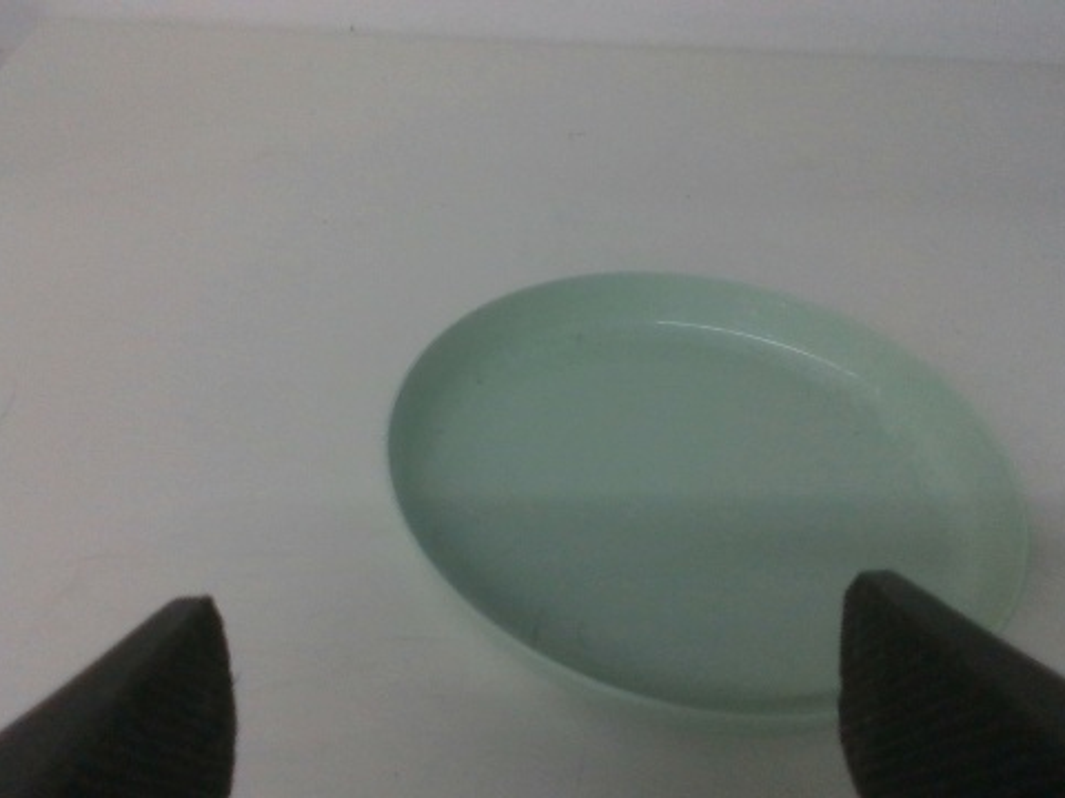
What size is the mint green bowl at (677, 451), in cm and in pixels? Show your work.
Real size ~ 18.1 cm
Edges: (396, 409), (1020, 582)
Apparent size = sqrt((1020 - 396)**2 + (582 - 409)**2) = 648 px
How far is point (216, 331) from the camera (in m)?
0.354
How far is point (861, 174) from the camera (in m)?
0.483
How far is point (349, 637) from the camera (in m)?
0.256
